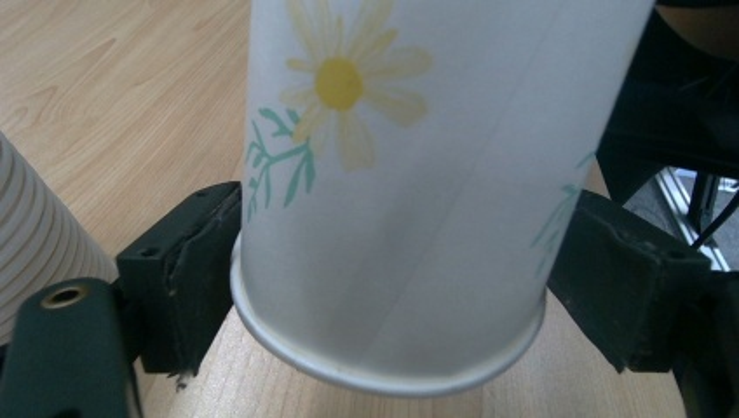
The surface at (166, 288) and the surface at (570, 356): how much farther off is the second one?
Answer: Subtracting the depth of the surface at (166, 288) from that of the surface at (570, 356) gives 10.7 cm.
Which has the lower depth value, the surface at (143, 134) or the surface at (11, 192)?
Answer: Between the surface at (143, 134) and the surface at (11, 192), the one closer to the camera is the surface at (11, 192).
